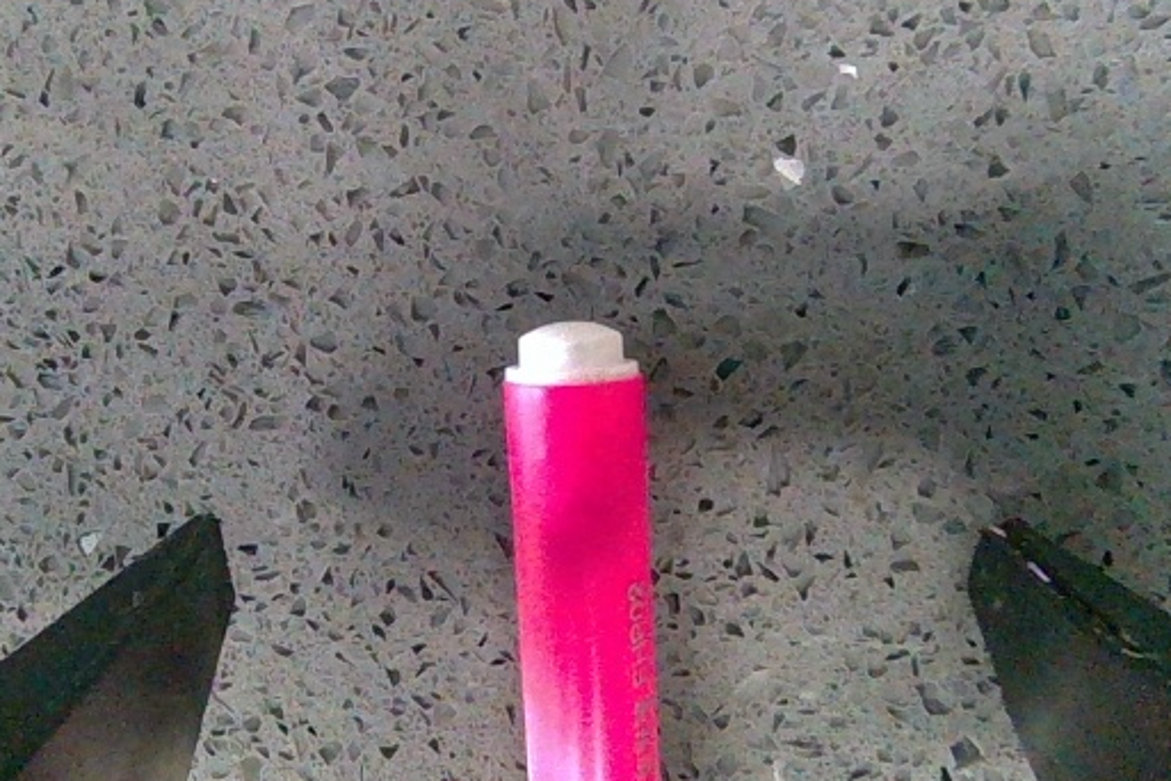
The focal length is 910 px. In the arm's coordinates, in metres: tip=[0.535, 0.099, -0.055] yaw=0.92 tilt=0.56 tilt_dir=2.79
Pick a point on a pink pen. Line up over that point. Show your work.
Pink pen: pixel (585, 606)
Going straight down, the gripper lands at: (581, 546)
Error right in the picture ≈ 0.001 m
Error up in the picture ≈ -0.006 m
Picture right, in the arm's axes = (cos(yaw), sin(yaw)) = (cos(0.92), sin(0.92)) = (0.606, 0.796)
Picture up, in the arm's axes = (-sin(yaw), cos(yaw)) = (-0.796, 0.606)
Move = error right × picture right + error up × picture up = 0.001 × (0.606, 0.796) + (-0.006) × (-0.796, 0.606) = (0.005, -0.003) m
Goal = tip + move = (0.535, 0.099) + (0.005, -0.003) = (0.540, 0.096) m
Length of the move = √(0.005² + (-0.003)²) = 0.006 m
Lined up before the move (within 0.02 m)? 0.006 < 0.02, so yes
